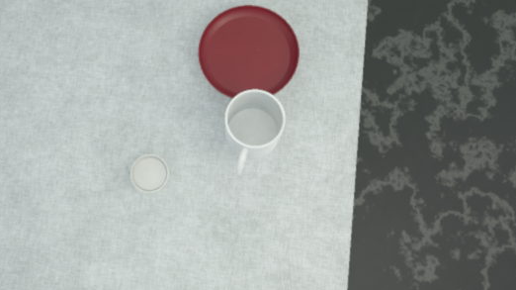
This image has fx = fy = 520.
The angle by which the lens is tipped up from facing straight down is 11°.
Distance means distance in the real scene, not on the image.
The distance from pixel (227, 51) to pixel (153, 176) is 0.25 m.
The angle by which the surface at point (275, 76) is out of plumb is 89°.
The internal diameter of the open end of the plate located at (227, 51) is 0.17 m.
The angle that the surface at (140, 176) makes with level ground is 1°.
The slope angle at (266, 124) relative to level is 0°.
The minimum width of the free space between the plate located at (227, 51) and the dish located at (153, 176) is 0.15 m.
